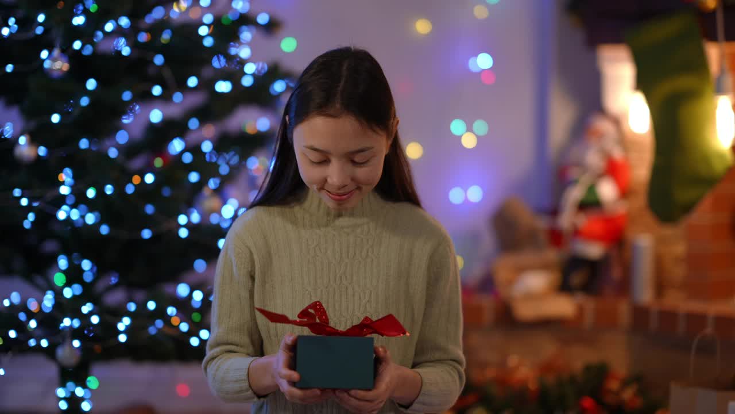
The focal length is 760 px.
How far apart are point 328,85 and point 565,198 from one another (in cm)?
281

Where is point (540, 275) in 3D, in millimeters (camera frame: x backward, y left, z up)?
(-3574, -814, -321)

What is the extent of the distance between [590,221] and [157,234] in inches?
79.5

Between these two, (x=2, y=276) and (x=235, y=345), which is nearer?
(x=235, y=345)

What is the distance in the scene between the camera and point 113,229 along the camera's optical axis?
221 cm

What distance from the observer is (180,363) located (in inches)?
96.8

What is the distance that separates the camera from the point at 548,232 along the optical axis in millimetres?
3945

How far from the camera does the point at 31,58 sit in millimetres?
2234

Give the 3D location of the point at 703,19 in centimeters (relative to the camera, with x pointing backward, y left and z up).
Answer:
(-266, -118, 66)

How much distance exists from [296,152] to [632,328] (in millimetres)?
2600

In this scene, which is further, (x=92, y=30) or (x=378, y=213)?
(x=92, y=30)

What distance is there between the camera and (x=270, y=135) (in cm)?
252

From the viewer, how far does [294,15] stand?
398 cm

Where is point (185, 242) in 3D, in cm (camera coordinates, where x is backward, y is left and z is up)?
(-246, 59, -11)

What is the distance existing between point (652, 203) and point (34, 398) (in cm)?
273

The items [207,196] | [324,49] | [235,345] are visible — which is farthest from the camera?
[324,49]

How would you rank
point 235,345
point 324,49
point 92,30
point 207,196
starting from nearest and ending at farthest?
point 235,345 < point 92,30 < point 207,196 < point 324,49

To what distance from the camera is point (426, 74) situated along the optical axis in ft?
13.5

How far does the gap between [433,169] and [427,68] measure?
552 millimetres

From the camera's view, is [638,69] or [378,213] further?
[638,69]

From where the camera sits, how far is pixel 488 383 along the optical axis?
2713mm

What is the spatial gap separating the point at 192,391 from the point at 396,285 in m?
2.62

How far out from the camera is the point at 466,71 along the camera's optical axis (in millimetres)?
4125
